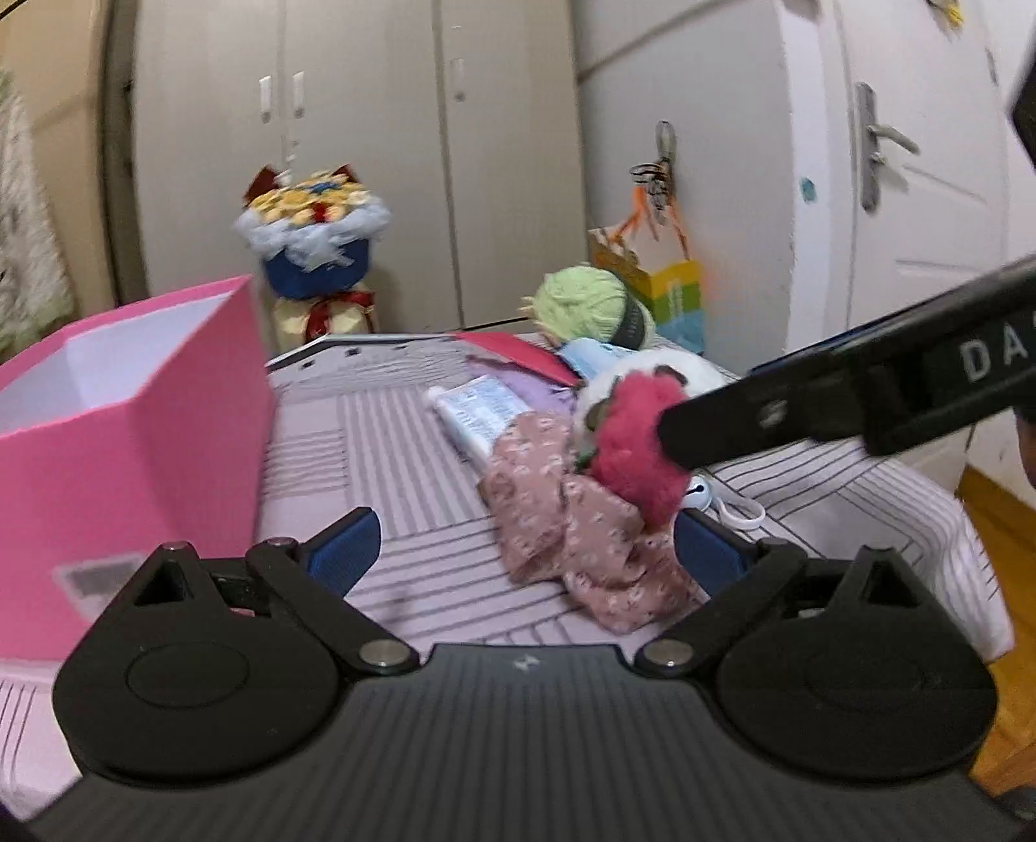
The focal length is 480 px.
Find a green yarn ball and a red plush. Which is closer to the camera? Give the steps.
Green yarn ball: pixel (577, 302), depth: about 35.7 cm
Red plush: pixel (631, 466), depth: about 17.0 cm
Compare the depths: 17.0 < 35.7
Closer to the camera: red plush
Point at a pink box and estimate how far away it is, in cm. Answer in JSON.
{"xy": [138, 416], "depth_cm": 11.4}
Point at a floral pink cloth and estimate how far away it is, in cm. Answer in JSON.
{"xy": [563, 527], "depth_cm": 17.5}
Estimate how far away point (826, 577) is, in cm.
7.6
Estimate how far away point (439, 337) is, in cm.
58.4
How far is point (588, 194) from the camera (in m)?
1.178
